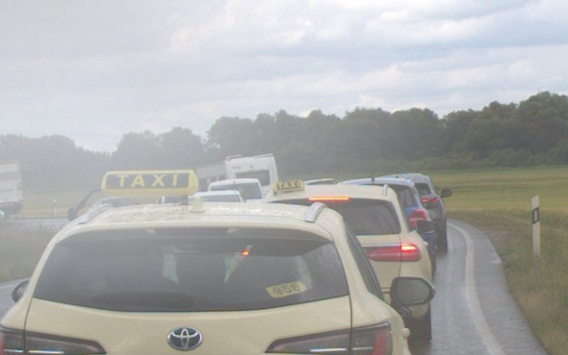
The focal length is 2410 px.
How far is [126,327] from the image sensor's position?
8.80 meters

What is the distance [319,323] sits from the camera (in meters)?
8.90

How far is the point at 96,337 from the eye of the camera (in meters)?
8.82

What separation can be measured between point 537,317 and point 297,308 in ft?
56.6

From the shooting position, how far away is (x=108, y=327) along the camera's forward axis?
348 inches

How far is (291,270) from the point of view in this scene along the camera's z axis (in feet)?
31.7

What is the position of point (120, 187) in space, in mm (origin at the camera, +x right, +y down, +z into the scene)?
(-687, 41, 10115)

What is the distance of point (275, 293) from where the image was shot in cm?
1073

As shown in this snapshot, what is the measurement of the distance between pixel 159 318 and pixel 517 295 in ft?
70.9

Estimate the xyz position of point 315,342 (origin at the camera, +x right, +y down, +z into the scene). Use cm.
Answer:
(11, 60, 879)

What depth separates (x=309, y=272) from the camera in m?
9.43

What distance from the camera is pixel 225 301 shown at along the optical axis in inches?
375

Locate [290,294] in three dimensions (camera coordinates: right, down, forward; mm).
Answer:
(27, 474, 9826)

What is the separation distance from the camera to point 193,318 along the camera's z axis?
877cm
